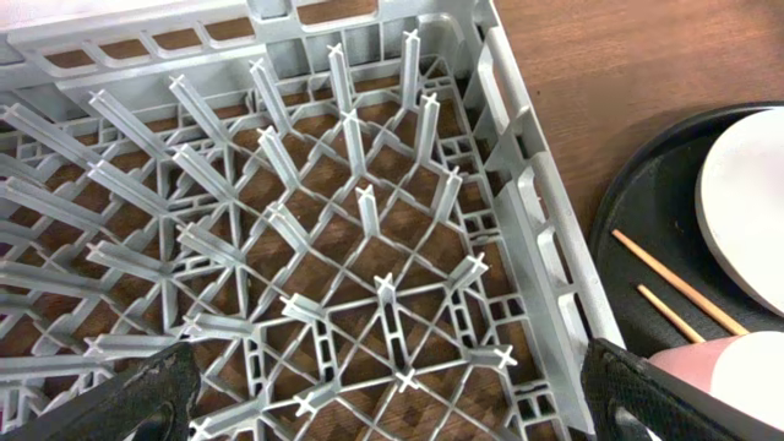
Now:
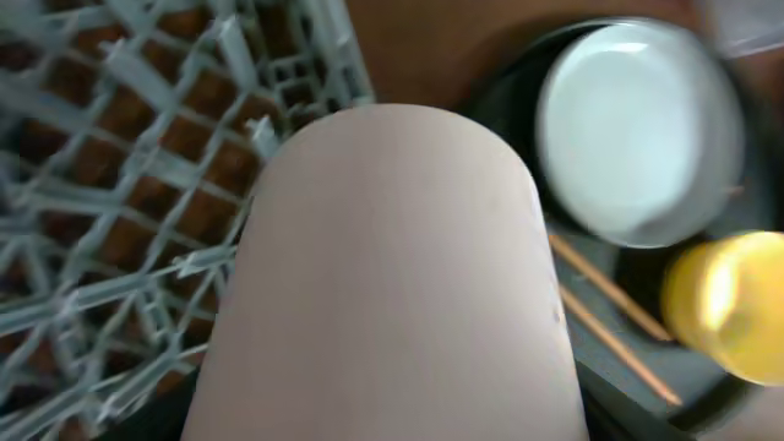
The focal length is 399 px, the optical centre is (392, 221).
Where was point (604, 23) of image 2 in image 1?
[757, 109]
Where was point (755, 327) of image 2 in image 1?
out of view
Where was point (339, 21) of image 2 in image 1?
[521, 95]
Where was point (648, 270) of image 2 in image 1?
out of view
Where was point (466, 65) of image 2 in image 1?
[611, 147]
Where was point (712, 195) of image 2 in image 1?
out of view
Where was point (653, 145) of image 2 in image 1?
out of view
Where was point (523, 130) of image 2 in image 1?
[676, 206]
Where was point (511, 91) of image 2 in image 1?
[659, 170]
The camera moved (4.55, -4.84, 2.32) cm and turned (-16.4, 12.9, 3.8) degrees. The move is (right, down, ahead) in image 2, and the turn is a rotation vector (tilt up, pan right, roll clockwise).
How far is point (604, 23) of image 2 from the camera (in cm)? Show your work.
In image 1: (757, 109)
Lens distortion: small
Without the rotation = (757, 109) rotated by (16.4, -12.9, -3.8) degrees = (640, -19)
Shift in y = -19 − 23 = -42 px
Pixels from centre = -19 − 221 = -240 px
Depth = (focal length × move down − pixels from centre × move ahead) ÷ shift = (399 × (-4.84) − (-240) × 2.32) ÷ (-42) = (-1931.16 − (-556.8)) ÷ (-42) = -1374.36 ÷ (-42) = 32.7 cm
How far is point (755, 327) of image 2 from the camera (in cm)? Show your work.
In image 1: out of view, so can't triangulate
Estimated depth ≈ 34.8 cm
